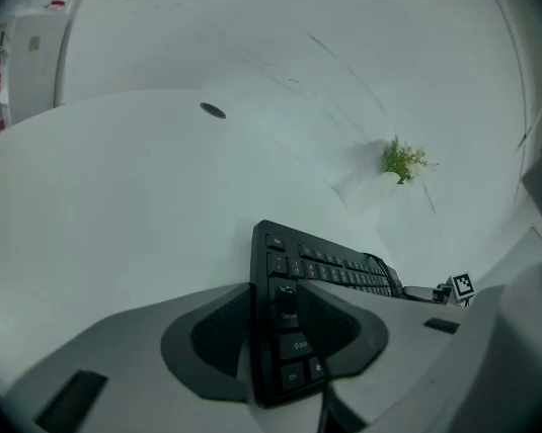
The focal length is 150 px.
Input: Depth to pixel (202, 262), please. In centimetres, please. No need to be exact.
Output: 12 centimetres
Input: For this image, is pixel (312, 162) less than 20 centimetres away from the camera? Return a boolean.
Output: false
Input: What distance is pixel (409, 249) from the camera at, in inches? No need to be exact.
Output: 31 inches
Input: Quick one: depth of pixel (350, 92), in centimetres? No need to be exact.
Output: 33 centimetres
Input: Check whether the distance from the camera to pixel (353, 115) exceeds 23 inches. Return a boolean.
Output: false
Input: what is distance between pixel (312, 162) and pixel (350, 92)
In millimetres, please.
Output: 247 millimetres
